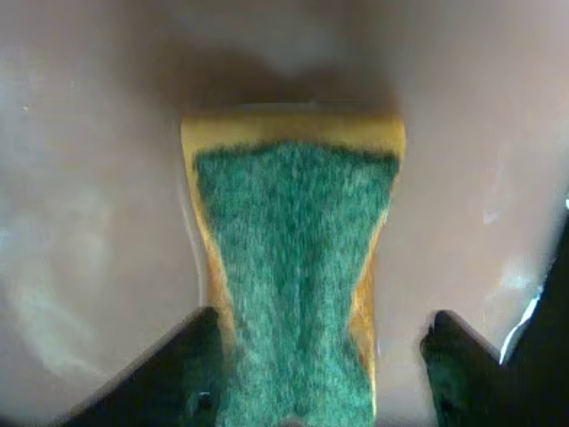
1. What is the depth value of the sponge at pixel <290, 172>? A rough figure will do.
From the viewpoint of this photo, the sponge at pixel <290, 172> is 3 in away.
